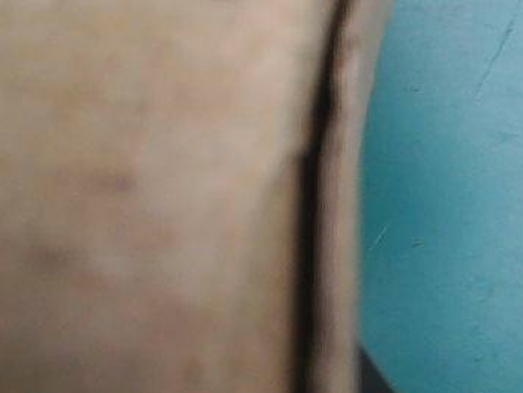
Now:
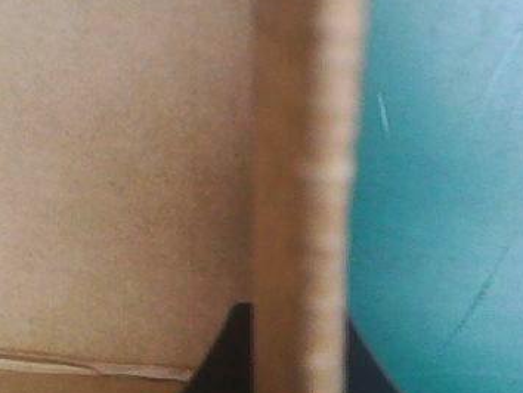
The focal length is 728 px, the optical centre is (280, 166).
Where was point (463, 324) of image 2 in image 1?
[507, 56]
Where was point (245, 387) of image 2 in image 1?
on the gripper
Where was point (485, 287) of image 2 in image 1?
[522, 23]
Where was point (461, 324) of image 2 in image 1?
[506, 56]
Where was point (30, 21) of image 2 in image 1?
out of view
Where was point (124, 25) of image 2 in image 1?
out of view
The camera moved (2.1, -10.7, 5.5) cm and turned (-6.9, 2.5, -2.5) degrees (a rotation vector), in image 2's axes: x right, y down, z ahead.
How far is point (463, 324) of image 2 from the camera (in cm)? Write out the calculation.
Same point in image 1: (507, 56)
Lens distortion: small
With the camera's turn undone = (507, 56) rotated by (6.9, -2.5, 2.5) degrees = (484, -24)
Shift in y = -24 − 324 = -348 px
Pixels from centre = -24 − 166 = -190 px
Depth = (focal length × move down − pixels from centre × move ahead) / shift = (728 × (-10.7) − (-190) × 5.5) / (-348) = (-7789.6 − (-1045)) / (-348) = -6744.6 / (-348) = 19.4 cm
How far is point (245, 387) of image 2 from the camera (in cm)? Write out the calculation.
Same point in image 1: it moves with the camera, so can't triangulate
Depth ≈ 9.2 cm
